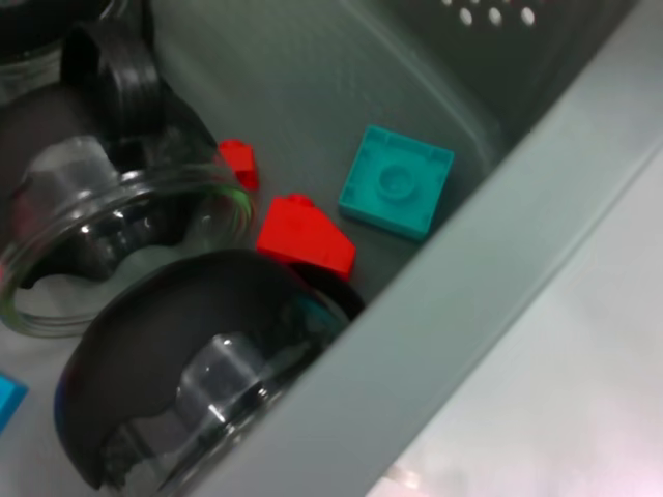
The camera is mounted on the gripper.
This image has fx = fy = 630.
Q: Tell me how far it is between the spot at pixel column 467, row 452 and the teal block at column 398, row 181. Answer in inches. Roughly is fine.
A: 4 inches.
Q: Which has the larger depth value, the spot at pixel column 27, row 101 or the teal block at column 398, row 181?
A: The teal block at column 398, row 181.
Q: how far apart the spot at pixel column 364, row 86 and the spot at pixel column 569, row 76
Answer in inches. Roughly is fine.
A: 3 inches.
Q: Let me know the depth of the spot at pixel column 467, row 452. Answer in inches. Roughly is fine.
A: 8 inches.
Q: What's the depth to the spot at pixel column 364, row 86, in inches? Roughly is fine.
A: 9 inches.
Q: Camera-to-spot at pixel column 569, row 76 range, in inches? Roughly is fine.
A: 7 inches.
Q: From the camera's point of view, which is nearer: the spot at pixel column 194, row 148 or the spot at pixel column 251, row 308?
A: The spot at pixel column 251, row 308.
Q: What is the distance between the camera and the spot at pixel column 369, row 81, in inches? Roughly is fine.
A: 9 inches.
